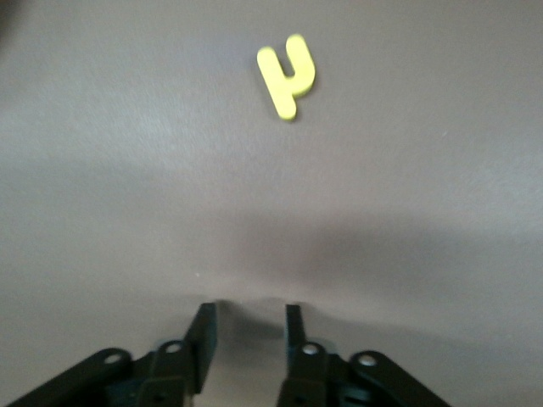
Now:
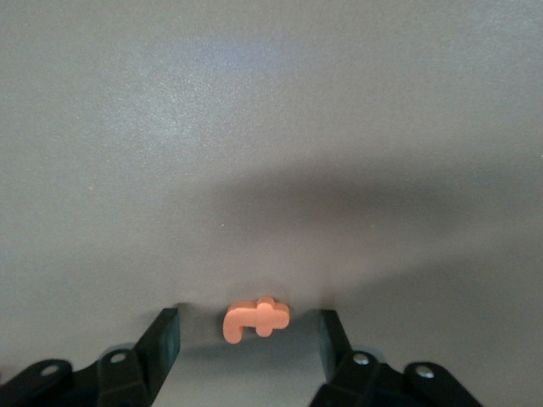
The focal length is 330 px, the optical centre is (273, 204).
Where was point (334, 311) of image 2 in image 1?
on the gripper
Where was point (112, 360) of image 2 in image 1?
on the gripper
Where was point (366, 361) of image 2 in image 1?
on the gripper
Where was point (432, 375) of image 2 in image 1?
on the gripper
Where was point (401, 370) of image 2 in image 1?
on the gripper
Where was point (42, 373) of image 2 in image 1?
on the gripper
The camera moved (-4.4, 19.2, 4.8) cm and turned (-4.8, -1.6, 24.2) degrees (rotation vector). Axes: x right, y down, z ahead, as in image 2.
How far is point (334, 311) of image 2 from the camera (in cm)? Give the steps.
In image 1: it moves with the camera, so can't triangulate
Depth ≈ 14.8 cm
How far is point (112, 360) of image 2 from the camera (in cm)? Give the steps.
In image 1: it moves with the camera, so can't triangulate
Depth ≈ 11.0 cm
